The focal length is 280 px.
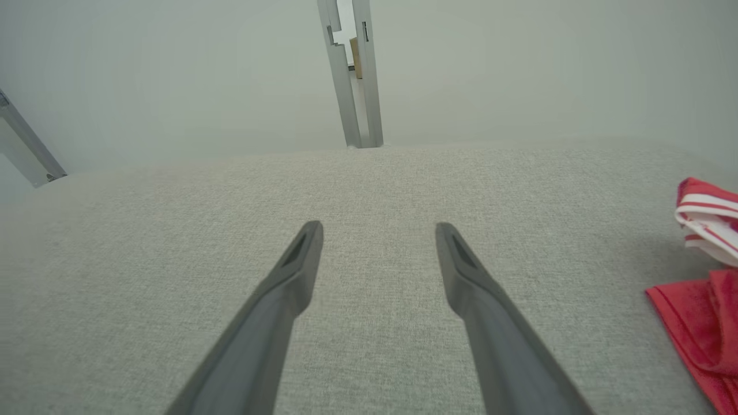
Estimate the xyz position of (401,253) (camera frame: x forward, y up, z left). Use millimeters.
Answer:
(223, -36, -27)

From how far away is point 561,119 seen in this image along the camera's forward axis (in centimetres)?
60.9

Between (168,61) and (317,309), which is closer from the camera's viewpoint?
(317,309)

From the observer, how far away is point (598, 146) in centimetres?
34.0

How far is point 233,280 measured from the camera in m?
0.226

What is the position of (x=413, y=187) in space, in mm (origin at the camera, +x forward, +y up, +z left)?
(296, 20, -48)

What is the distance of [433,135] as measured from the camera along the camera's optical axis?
0.666 metres

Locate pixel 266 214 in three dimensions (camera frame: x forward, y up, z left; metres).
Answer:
(0.295, -0.007, 0.105)

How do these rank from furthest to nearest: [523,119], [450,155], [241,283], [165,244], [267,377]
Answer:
[523,119], [450,155], [165,244], [241,283], [267,377]

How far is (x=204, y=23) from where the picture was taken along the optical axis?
22.20 inches

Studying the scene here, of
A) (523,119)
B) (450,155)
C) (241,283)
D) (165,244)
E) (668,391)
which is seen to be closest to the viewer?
(668,391)

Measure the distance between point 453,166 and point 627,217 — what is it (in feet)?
0.530

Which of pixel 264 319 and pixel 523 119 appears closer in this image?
pixel 264 319

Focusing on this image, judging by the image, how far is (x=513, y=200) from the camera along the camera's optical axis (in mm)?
258

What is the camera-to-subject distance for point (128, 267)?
26.1 cm

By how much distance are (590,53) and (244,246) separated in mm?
693

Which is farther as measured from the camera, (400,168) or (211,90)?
(211,90)

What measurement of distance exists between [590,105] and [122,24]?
3.329ft

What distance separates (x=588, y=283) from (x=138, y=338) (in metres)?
0.314

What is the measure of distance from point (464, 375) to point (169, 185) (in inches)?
17.16

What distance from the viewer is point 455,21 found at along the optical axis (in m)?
0.520

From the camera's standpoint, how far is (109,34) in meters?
0.593

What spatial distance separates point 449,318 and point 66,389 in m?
0.259
